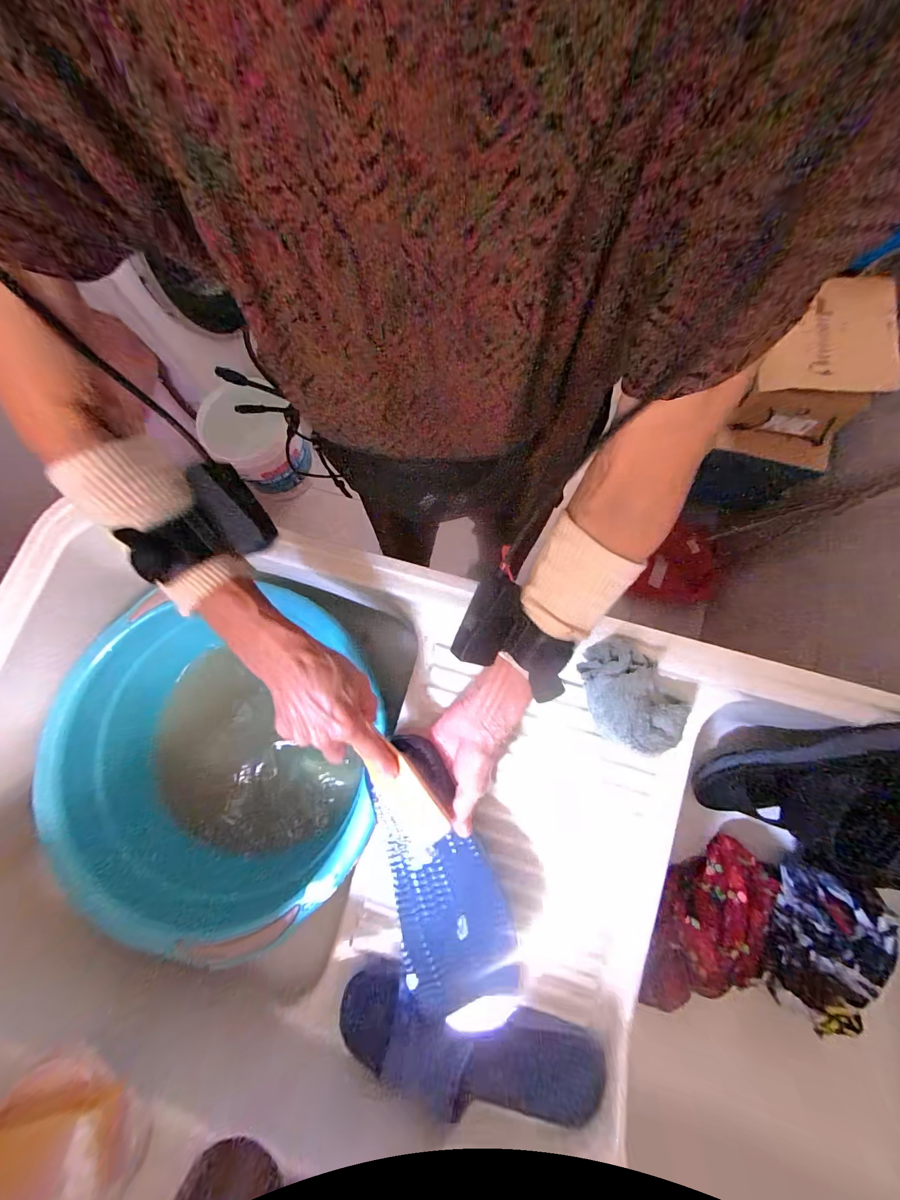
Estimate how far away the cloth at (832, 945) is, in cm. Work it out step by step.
Edges: (819, 869), (821, 1036)
True size across the line of sight: about 19.1 cm
Apparent size = sqrt((821 - 819)^2 + (1036 - 869)^2) = 167 px
Focal length: about 400 px
Distance from the camera = focal length * true size / apparent size = 400 * 19.1 / 167 = 45.7 cm
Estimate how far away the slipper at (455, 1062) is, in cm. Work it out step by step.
Edges: (339, 1014), (600, 1105)
True size across the line of sight: about 26.8 cm
Apparent size = sqrt((600 - 339)^2 + (1105 - 1014)^2) = 276 px
Distance from the camera = focal length * true size / apparent size = 400 * 26.8 / 276 = 38.8 cm
